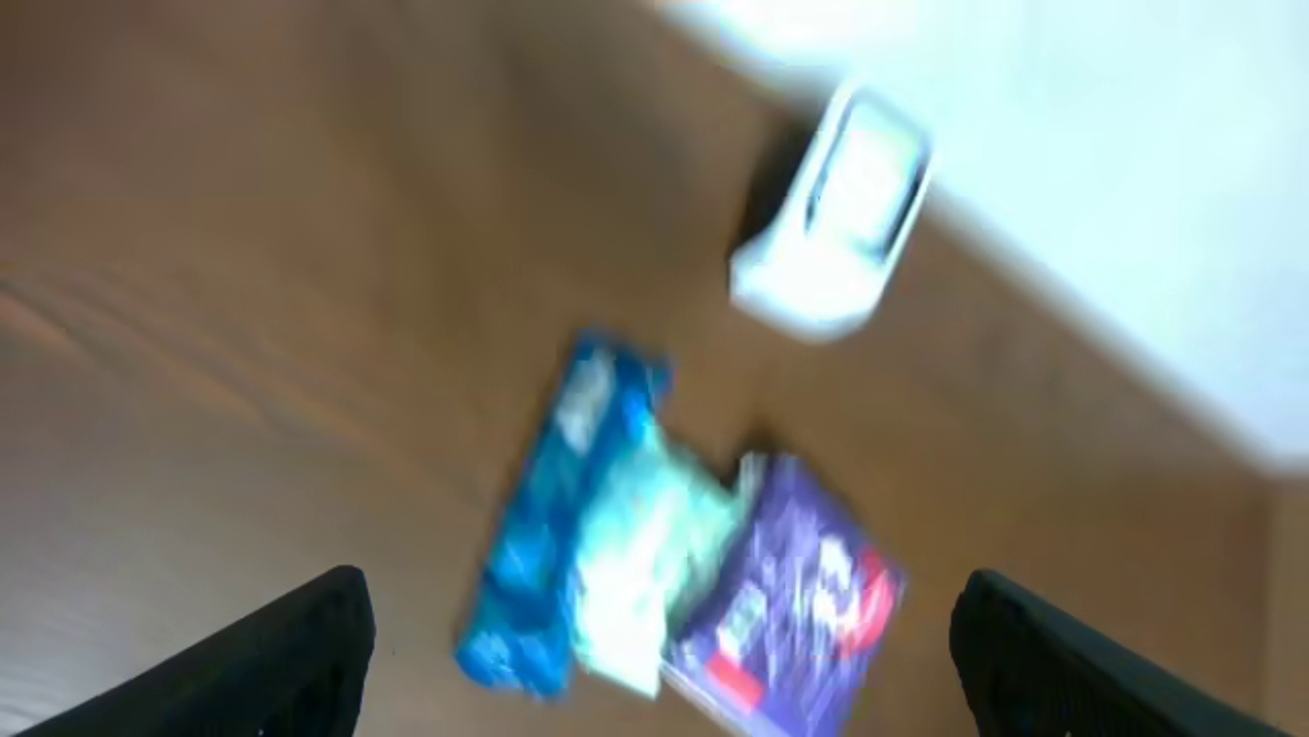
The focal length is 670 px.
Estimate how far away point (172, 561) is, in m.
0.288
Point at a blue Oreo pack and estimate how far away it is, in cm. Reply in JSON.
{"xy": [516, 645], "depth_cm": 33.3}
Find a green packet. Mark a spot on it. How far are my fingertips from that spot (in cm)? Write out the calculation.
Where the fingertips would meet: at (652, 605), depth ≈ 9.5 cm
Green packet: at (665, 518), depth ≈ 36.6 cm
Forward = object depth - fingertip depth = 36.6 - 9.5 = 27.1 cm
Right of the fingertips ≈ 0.4 cm
Down from the fingertips ≈ 4.8 cm
Total distance = √(forward² + right² + down²) = √(27.1² + 0.4² + 4.8²) = 27.5 cm
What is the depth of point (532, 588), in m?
0.338
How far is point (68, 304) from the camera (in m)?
0.281
